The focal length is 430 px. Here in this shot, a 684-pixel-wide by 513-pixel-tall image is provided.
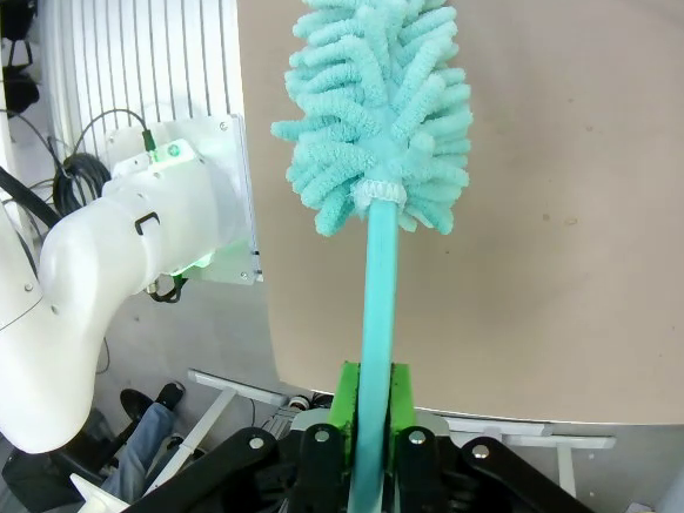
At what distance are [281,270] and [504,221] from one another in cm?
22.4

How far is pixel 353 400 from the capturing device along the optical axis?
12.2 centimetres

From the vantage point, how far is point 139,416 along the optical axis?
6.637 ft

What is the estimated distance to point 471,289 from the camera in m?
0.367

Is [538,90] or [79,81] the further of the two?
[79,81]

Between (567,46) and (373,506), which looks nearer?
(373,506)

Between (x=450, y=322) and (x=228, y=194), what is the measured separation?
0.979 ft

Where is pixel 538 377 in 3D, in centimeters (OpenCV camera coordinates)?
(19.1, 11.6, 37.5)

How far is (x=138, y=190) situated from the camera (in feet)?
1.355

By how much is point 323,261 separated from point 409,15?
0.283 m

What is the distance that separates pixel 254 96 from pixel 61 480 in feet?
6.354

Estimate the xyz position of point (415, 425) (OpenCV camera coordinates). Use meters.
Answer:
(0.020, 0.045, 0.108)

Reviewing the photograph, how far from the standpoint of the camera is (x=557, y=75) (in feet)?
0.889

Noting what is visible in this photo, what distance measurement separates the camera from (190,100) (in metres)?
0.488

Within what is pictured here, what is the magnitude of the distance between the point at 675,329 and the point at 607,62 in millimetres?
240

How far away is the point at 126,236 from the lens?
36.8cm

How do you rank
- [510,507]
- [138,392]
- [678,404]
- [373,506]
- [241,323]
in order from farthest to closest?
[138,392], [241,323], [678,404], [373,506], [510,507]

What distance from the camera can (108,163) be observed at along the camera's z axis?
574 millimetres

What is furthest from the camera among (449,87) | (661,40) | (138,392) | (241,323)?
(138,392)

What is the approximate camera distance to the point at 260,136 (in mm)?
382

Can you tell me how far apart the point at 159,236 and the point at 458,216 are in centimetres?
29.0

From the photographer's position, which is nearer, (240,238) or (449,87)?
(449,87)

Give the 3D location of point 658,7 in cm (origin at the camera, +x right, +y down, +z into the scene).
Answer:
(23.5, -18.6, 21.4)
